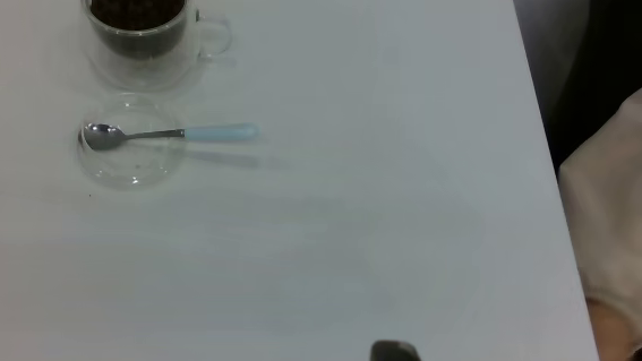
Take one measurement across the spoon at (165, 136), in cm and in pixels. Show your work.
Actual span ~ 13.7 cm
Edge pixels: (84, 136), (256, 136)
Apparent span = 256 - 84 = 172 px
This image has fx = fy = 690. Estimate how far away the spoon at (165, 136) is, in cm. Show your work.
Depth = focal length * actual span / apparent span = 690 * 13.7 / 172 = 55.0 cm
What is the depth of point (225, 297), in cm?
49.1
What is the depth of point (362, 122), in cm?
58.2
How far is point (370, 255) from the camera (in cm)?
51.9
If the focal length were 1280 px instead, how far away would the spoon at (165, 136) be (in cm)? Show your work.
Depth = focal length * actual span / apparent span = 1280 * 13.7 / 172 = 102.0 cm
